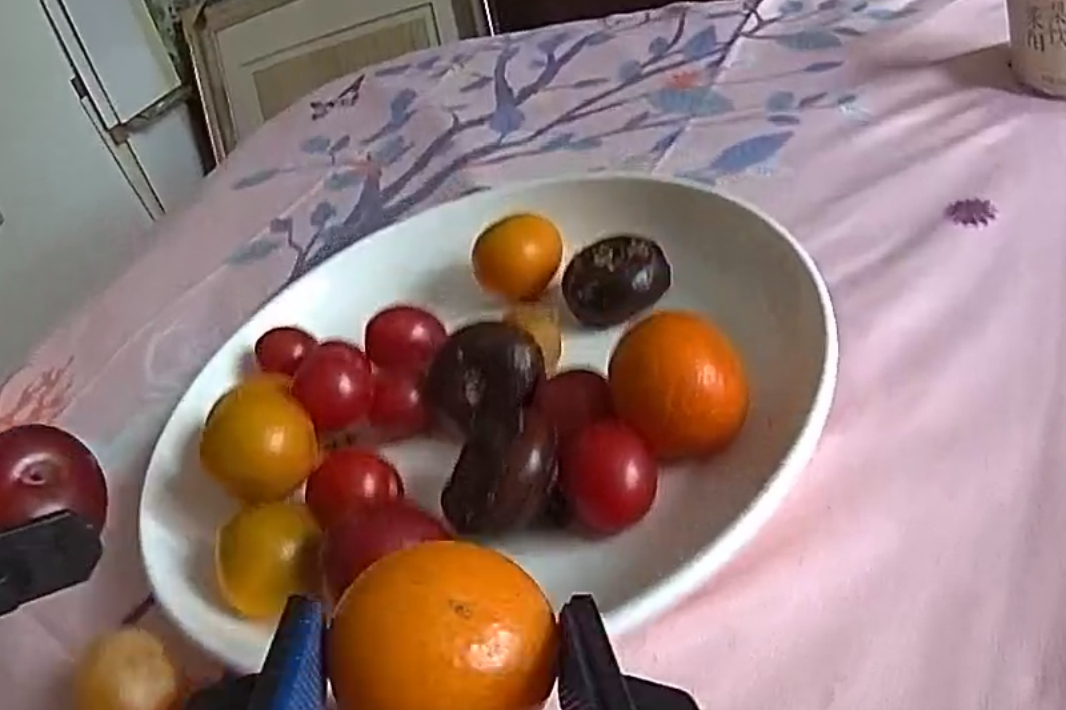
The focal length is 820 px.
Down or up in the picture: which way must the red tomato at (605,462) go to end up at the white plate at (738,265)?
up
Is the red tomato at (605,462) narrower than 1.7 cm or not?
no
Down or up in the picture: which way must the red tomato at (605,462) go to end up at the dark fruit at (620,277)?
up
